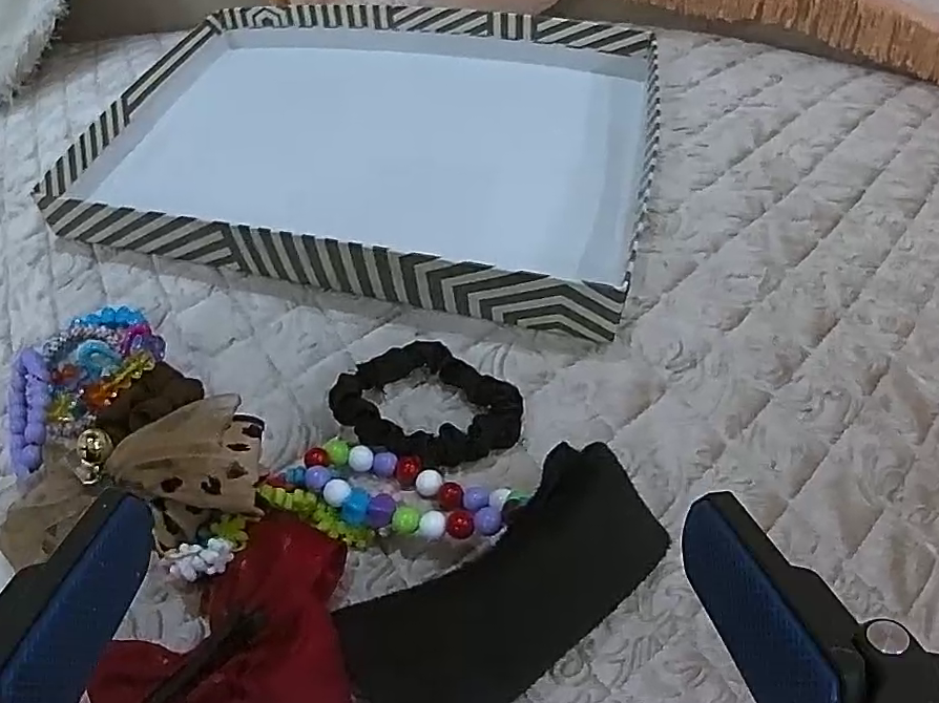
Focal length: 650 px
Would moving the striped tray at pixel (328, 264) left or right bring it to the horizontal centre of the image?
A) right B) left
Answer: A
So to get the red bow to the striped tray at pixel (328, 264), are we moving it closer to the camera or farther from the camera?
A) farther B) closer
Answer: A
in this photo, which way does the black scrunchie have to slide to end up at the striped tray at pixel (328, 264): right or left?
A) left B) right
Answer: A
To reach the black scrunchie, which way would the red bow need to slide across the image, right or left?
A) right B) left
Answer: A
hey, quick one: if someone slid the black scrunchie over to the red bow, would it be getting closer to the camera or farther from it?
A) closer B) farther
Answer: A
If the black scrunchie were slid to the red bow, which way would it move in the image, down or up?
A) up B) down
Answer: B
